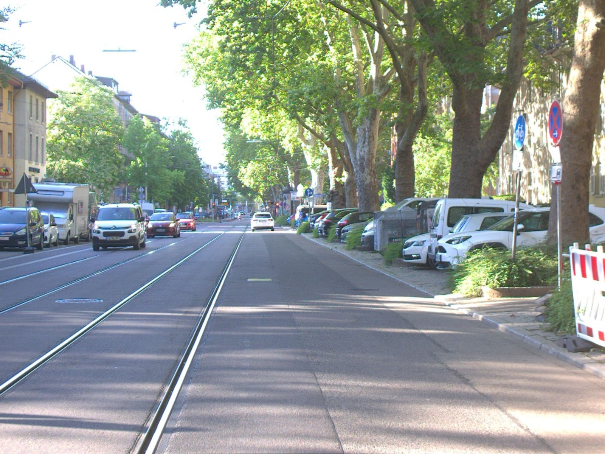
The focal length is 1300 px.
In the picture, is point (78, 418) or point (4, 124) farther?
point (4, 124)

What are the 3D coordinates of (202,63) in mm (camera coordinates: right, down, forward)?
(-5993, -9747, 77729)

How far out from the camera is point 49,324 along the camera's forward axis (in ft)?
55.5

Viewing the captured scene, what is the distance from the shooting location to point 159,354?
13637 mm

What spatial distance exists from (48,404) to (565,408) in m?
4.10

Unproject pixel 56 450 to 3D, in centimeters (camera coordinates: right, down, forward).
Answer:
(-154, 139, 811)

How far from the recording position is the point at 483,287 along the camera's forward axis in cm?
2231

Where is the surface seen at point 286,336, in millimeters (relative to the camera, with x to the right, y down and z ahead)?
(-188, 1295, 15505)

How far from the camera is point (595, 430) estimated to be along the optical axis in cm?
937

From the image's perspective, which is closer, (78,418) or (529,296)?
(78,418)

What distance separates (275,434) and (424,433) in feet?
3.40

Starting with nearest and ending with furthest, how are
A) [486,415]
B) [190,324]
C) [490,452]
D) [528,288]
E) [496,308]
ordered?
1. [490,452]
2. [486,415]
3. [190,324]
4. [496,308]
5. [528,288]

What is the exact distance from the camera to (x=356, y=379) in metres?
11.8

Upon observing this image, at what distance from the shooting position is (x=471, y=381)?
11925mm

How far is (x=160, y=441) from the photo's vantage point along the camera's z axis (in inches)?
341

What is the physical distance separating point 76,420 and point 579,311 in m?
7.11

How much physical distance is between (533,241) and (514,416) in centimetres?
1641

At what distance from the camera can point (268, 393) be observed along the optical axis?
35.1 ft

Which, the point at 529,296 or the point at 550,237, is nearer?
the point at 529,296

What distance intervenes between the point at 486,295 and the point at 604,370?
30.8ft

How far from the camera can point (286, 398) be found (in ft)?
34.3

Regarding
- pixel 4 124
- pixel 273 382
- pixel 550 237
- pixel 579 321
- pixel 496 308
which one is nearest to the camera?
pixel 273 382

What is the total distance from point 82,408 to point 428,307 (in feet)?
39.0
